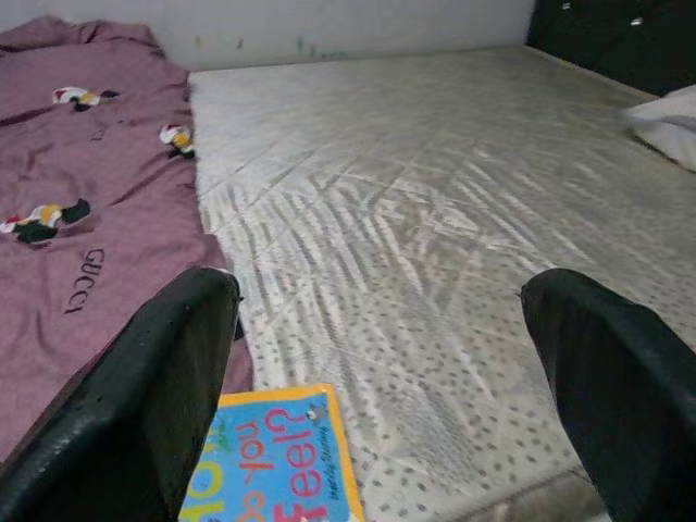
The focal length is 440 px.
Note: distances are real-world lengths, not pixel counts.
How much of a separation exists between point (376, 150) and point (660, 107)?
59.4 centimetres

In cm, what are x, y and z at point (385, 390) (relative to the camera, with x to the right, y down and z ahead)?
(3.9, 14.1, 46.8)

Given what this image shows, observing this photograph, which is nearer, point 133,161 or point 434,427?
point 434,427

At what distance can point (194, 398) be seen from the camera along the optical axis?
0.250 feet

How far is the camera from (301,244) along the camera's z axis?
0.656m

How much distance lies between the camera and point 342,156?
0.872 metres

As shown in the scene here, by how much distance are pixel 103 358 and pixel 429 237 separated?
24.90 inches

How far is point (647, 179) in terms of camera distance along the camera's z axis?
32.84 inches

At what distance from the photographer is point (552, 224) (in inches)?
27.85

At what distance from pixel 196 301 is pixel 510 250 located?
2.075 feet

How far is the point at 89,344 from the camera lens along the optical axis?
479 mm

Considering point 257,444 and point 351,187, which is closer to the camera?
point 257,444

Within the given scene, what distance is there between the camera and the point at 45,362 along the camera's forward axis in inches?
17.63

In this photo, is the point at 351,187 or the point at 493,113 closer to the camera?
the point at 351,187

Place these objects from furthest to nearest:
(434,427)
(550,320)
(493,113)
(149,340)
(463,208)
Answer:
1. (493,113)
2. (463,208)
3. (434,427)
4. (550,320)
5. (149,340)

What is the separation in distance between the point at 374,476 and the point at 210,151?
69.1cm

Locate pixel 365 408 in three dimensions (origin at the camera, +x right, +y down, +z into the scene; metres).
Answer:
(0.018, 0.154, 0.451)

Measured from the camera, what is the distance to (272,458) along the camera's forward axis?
1.269ft

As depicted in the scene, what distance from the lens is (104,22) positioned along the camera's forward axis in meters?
1.112

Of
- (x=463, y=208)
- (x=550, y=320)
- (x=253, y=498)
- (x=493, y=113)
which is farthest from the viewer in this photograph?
(x=493, y=113)

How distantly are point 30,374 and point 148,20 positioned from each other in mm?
1058

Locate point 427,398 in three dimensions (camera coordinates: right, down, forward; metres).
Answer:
(0.083, 0.147, 0.460)

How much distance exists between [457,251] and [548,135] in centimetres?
50.8
